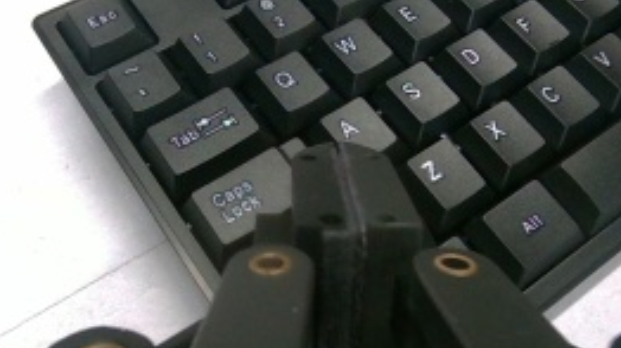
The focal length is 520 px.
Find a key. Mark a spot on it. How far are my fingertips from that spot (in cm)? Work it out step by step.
Where the fingertips would meet: at (321, 214), depth ≈ 10.8 cm
Key: at (105, 29), depth ≈ 12.2 cm
Ahead = object depth − fingertip depth = 12.2 − 10.8 = 1.4 cm
Right of the fingertips ≈ -5.1 cm
Down from the fingertips ≈ -4.5 cm
Total distance = √(ahead² + right² + down²) = √(1.4² + (-5.1)² + (-4.5)²) = 6.9 cm
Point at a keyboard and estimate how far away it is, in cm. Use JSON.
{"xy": [558, 81], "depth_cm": 12.3}
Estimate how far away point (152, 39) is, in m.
0.127
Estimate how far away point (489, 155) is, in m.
0.115
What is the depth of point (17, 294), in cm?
11.8
